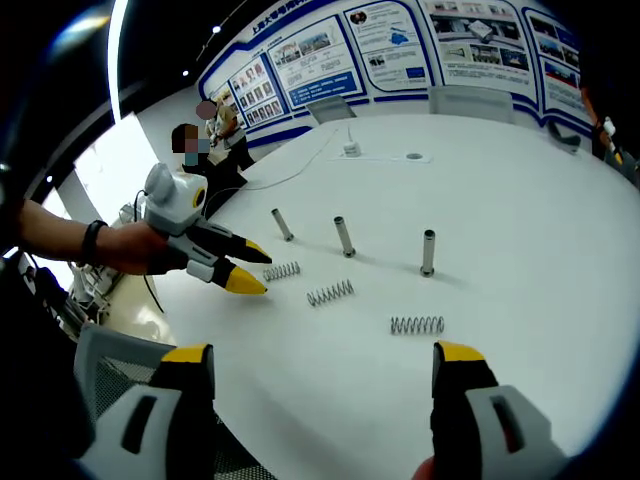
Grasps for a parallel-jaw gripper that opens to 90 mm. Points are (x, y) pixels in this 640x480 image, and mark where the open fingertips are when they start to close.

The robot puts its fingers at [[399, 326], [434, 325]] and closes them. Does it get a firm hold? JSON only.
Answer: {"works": false, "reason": "too_narrow"}

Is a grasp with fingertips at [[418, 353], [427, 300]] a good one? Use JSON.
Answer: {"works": true}

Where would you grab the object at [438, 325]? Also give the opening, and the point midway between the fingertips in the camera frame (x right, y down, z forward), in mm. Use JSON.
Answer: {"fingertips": [[415, 342], [417, 310]], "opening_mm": 34, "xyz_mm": [88, 74, 177]}

